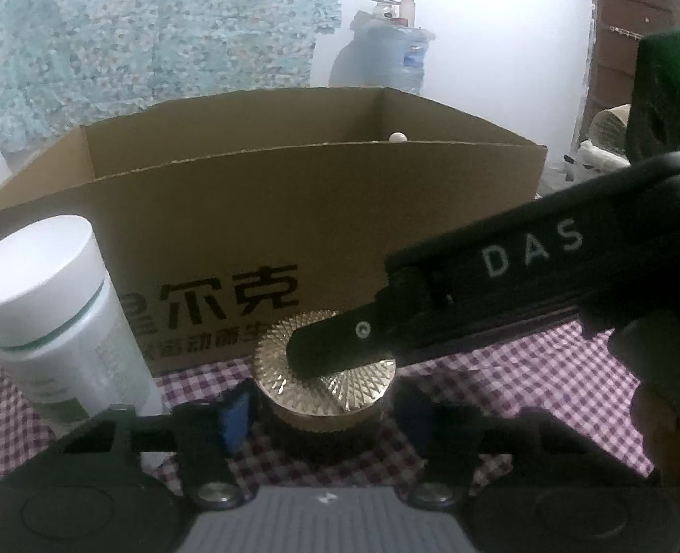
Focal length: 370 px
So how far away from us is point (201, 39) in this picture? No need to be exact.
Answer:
~107 cm
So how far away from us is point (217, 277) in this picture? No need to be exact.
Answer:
~16 cm
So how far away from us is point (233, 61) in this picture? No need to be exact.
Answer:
~118 cm
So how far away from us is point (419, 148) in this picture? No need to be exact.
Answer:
~16 cm
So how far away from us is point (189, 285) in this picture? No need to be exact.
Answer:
~16 cm
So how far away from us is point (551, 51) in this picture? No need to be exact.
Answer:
~180 cm
